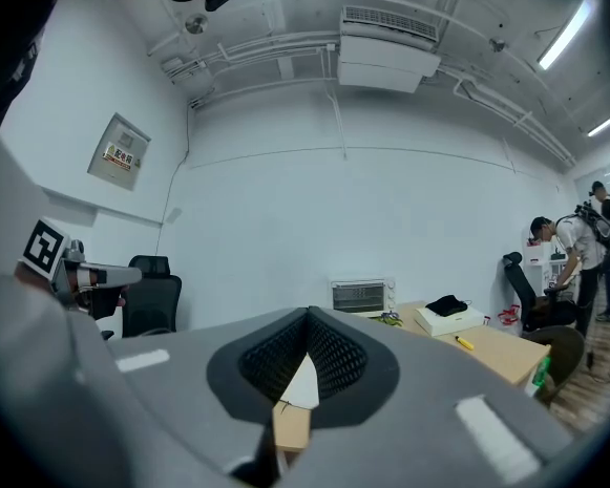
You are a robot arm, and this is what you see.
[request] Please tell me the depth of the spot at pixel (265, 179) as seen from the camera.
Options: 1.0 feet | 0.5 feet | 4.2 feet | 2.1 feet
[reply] 4.2 feet
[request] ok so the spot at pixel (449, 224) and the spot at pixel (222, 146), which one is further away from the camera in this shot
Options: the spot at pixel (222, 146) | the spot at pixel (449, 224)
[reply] the spot at pixel (222, 146)
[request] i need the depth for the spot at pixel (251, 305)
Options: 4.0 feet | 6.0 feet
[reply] 4.0 feet
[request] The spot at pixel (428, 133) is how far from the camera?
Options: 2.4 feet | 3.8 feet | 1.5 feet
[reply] 3.8 feet
